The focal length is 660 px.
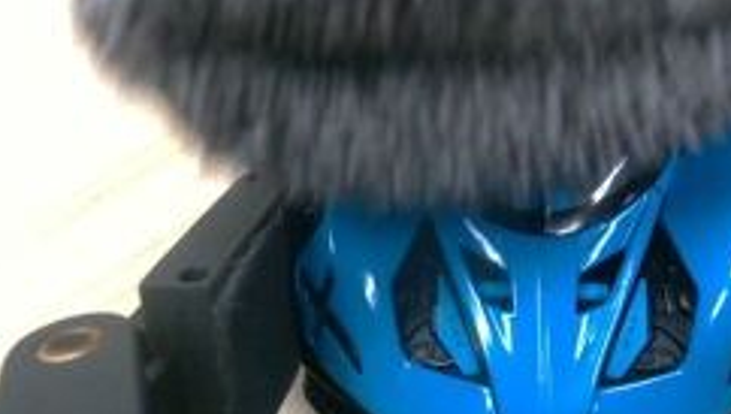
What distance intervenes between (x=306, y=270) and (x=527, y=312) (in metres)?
0.026

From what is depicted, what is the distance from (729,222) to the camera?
0.232 feet

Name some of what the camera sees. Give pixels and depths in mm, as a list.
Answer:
- glossy blue toy car (542,339): 72 mm

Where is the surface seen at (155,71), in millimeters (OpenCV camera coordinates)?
(-19, -13, 64)

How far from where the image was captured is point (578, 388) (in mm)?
71

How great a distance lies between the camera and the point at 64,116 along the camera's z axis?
0.136m

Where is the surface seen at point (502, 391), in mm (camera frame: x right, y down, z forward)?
(15, 20, 73)

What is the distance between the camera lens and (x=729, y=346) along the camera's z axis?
69 millimetres

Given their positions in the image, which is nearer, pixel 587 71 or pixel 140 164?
pixel 587 71

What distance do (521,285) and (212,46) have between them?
0.041 metres

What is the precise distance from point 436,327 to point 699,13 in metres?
0.044

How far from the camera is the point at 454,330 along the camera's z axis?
76 millimetres

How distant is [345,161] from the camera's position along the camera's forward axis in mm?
67

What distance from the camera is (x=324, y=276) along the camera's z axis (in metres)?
0.079

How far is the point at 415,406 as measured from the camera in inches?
3.00

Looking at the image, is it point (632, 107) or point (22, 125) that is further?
point (22, 125)

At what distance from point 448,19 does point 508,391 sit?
0.041 m
